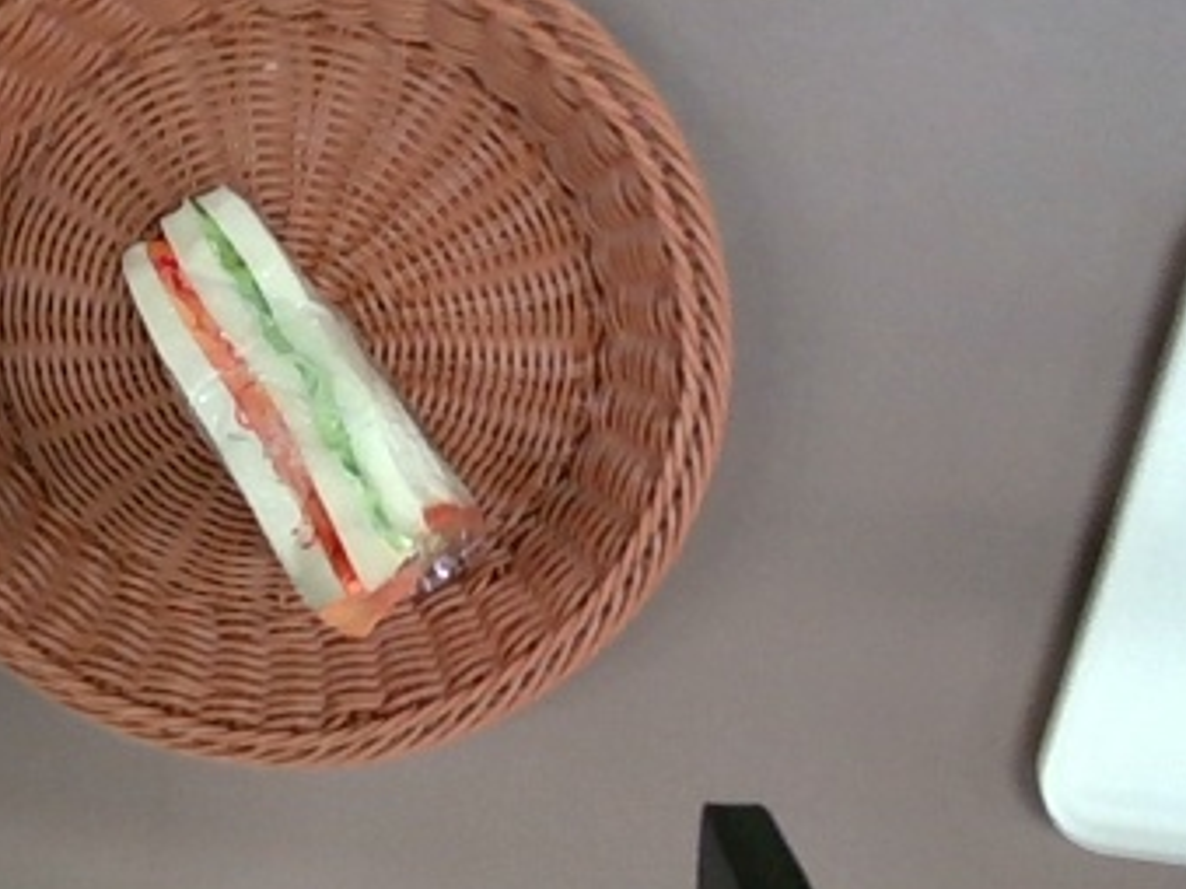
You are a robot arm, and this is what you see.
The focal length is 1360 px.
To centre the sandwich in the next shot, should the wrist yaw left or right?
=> Left
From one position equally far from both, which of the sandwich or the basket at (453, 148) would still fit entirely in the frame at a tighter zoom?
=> The sandwich
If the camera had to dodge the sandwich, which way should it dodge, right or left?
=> Right
